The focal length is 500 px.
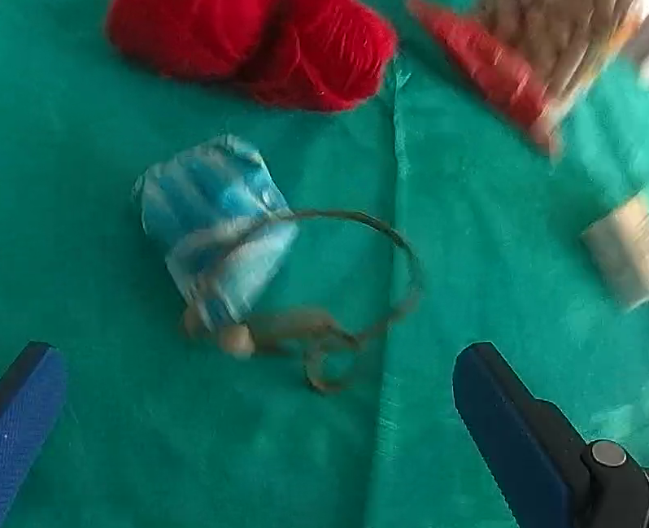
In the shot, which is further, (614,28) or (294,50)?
(614,28)

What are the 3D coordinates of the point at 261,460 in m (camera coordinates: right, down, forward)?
(-0.016, 0.055, 0.132)

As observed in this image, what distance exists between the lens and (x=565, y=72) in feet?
0.935

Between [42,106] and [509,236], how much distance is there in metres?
0.210

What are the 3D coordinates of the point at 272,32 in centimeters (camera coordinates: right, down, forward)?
(-1.8, -8.6, 17.3)

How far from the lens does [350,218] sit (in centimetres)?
19.0

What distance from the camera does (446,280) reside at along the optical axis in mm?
197

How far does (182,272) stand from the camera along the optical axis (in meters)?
0.129

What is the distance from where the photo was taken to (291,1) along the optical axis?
6.71 inches

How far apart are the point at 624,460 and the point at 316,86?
0.161 metres

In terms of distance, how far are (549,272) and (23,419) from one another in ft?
0.749

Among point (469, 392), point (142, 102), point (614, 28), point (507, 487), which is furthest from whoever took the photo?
point (614, 28)

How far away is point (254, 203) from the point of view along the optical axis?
0.130m

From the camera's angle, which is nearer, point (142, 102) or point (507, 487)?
point (507, 487)

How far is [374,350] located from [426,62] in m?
0.196

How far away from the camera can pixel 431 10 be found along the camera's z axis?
0.262 metres

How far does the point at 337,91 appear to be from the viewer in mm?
189
